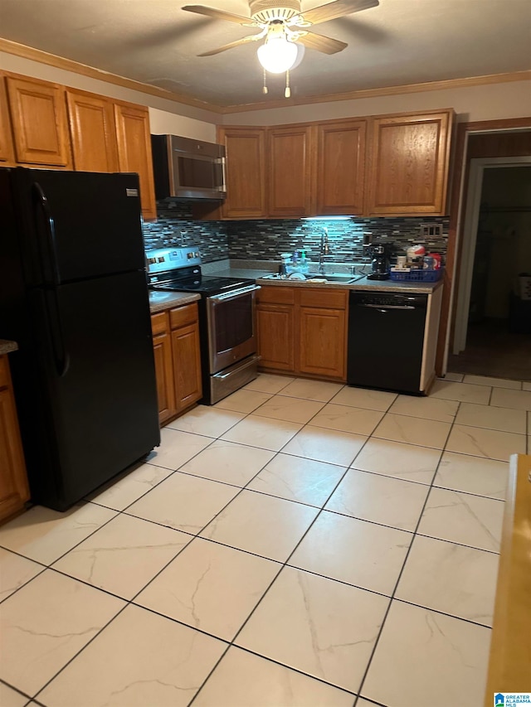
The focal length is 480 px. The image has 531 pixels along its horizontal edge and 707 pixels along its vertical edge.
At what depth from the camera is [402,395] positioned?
386 cm

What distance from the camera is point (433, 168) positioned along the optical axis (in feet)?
11.8

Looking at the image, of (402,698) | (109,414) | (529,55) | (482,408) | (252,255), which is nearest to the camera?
(402,698)

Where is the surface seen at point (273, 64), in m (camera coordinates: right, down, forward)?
(0.04, -1.30, 2.16)

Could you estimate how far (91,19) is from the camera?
7.82ft

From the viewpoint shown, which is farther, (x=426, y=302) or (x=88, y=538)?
(x=426, y=302)

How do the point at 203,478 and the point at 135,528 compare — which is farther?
the point at 203,478

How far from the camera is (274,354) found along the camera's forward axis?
4.28 metres

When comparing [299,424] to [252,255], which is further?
[252,255]

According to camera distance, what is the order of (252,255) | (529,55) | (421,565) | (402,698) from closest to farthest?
(402,698) → (421,565) → (529,55) → (252,255)

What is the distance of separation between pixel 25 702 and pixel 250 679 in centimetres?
69

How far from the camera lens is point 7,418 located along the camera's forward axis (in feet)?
7.29

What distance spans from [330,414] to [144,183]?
2071 mm

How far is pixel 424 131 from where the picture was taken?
356cm

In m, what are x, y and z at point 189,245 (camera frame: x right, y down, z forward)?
(-0.67, -0.96, 4.27)

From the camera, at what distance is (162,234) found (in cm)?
394

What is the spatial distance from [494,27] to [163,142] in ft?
6.96

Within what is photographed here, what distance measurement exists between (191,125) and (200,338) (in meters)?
1.65

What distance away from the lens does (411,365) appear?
3.74 meters

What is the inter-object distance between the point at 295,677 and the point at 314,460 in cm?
140

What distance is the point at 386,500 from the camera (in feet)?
8.09

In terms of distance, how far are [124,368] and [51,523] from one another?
0.83 meters

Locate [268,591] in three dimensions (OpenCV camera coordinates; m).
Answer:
(0.01, 0.94, 1.89)
